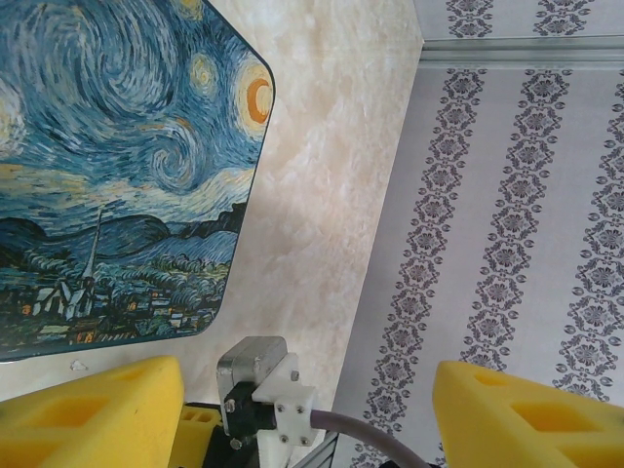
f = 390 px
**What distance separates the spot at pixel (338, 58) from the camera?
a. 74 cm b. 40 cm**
b.

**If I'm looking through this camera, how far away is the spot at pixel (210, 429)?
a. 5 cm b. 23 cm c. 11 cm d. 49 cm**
b.

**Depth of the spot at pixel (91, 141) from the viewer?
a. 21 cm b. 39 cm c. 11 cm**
c.

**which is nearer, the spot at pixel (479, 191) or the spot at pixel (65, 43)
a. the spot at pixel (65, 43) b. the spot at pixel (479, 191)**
a.

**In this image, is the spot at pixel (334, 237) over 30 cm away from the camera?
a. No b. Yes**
b.

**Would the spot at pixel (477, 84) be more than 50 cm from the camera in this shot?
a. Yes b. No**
a.

